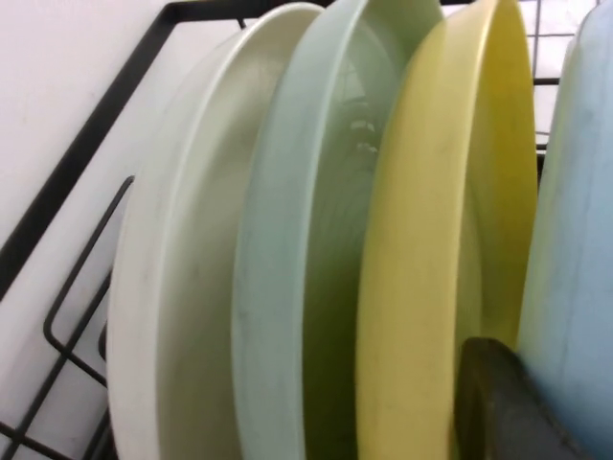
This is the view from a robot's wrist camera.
Judging by eye, the surface at column 516, row 390 is 9.1 centimetres from the camera.
The distance separating the surface at column 393, row 431 and the surface at column 418, row 319 is roughly 1.8 centimetres.
In camera coordinates, the surface at column 393, row 431 has a depth of 9.2 centimetres.
The surface at column 513, row 391 appears at a camera distance of 9.1 centimetres.
The range from the camera to the surface at column 418, row 319 is 9.1 centimetres.
The surface at column 552, row 376 is at a depth of 9.1 centimetres.
